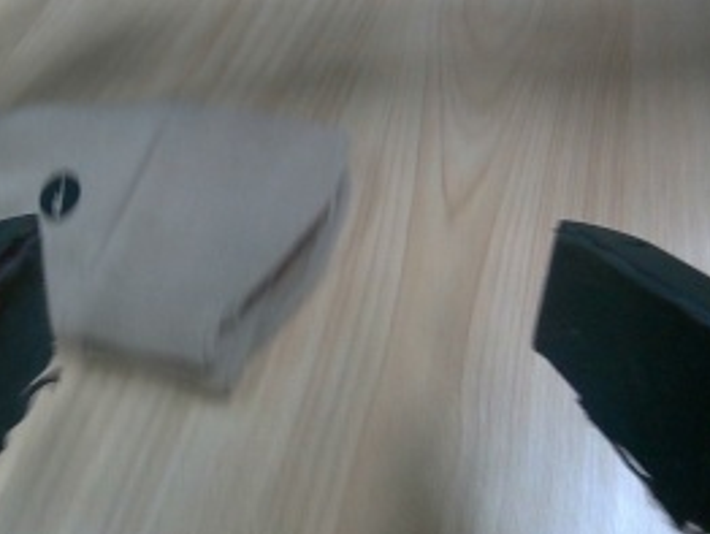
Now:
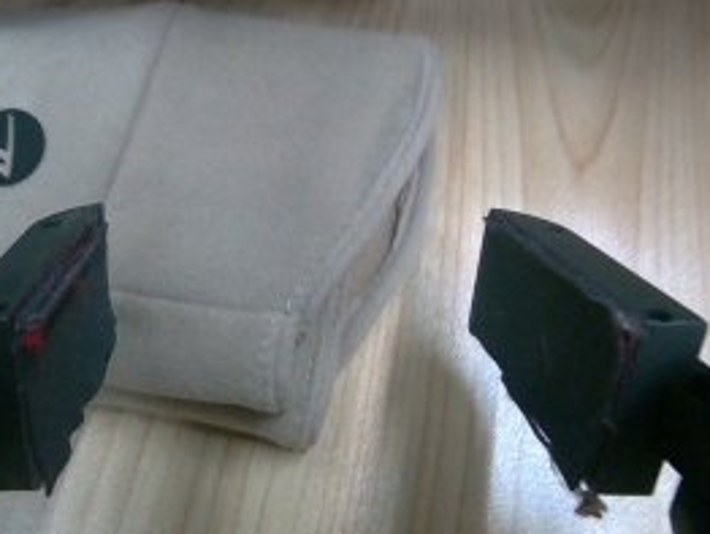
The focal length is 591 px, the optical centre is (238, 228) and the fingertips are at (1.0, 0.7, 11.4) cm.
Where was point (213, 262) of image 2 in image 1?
[177, 273]
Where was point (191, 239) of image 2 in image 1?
[165, 259]
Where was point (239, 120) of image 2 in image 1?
[211, 175]
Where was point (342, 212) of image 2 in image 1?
[265, 242]
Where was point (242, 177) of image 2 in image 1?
[207, 213]
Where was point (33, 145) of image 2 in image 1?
[75, 192]
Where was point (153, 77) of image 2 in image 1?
[154, 149]
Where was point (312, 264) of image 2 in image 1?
[240, 276]
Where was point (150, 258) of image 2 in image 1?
[137, 270]
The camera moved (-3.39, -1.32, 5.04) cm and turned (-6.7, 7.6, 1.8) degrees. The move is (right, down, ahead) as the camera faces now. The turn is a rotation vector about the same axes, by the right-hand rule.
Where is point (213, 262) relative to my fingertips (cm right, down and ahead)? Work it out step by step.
Match in image 1: (177, 273)
Lens distortion: small
Corrected for the turn = (177, 273) rotated by (6.7, -7.6, -1.8) degrees = (97, 207)
Parallax in x = 97 - 213 = -116 px
Pixels from centre = 97 - 238 = -141 px
Depth = (focal length * move right - pixels from centre * move ahead) / parallax = (591 * (-3.39) - (-141) * 5.04) / (-116) = (-2003.49 - (-710.64)) / (-116) = -1292.85 / (-116) = 11.1 cm
Right of the camera = (x - centre x) * depth / focal length = (213 - 238) * 11.1 / 591 = -0.5 cm
Down from the camera = (y - centre y) * depth / focal length = (262 - 228) * 11.1 / 591 = 0.6 cm
Offset = (right, down, depth) - fingertips = (-0.5, 0.6, 11.1) - (1.0, 0.7, 11.4) = (-1.5, -0.1, -0.3) cm
Would closing now pinch that exact spot? yes
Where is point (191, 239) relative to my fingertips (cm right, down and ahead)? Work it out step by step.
Match in image 1: (165, 259)
Lens distortion: small
Corrected for the turn = (165, 259) rotated by (6.7, -7.6, -1.8) degrees = (83, 193)
Parallax in x = 83 - 191 = -108 px
Pixels from centre = 83 - 238 = -155 px
Depth = (focal length * move right - pixels from centre * move ahead) / parallax = (591 * (-3.39) - (-155) * 5.04) / (-108) = (-2003.49 - (-781.2)) / (-108) = -1222.29 / (-108) = 11.3 cm
Right of the camera = (x - centre x) * depth / focal length = (191 - 238) * 11.3 / 591 = -0.9 cm
Down from the camera = (y - centre y) * depth / focal length = (239 - 228) * 11.3 / 591 = 0.2 cm
Offset = (right, down, depth) - fingertips = (-0.9, 0.2, 11.3) - (1.0, 0.7, 11.4) = (-1.9, -0.5, -0.1) cm
Would closing now pinch that exact spot? yes
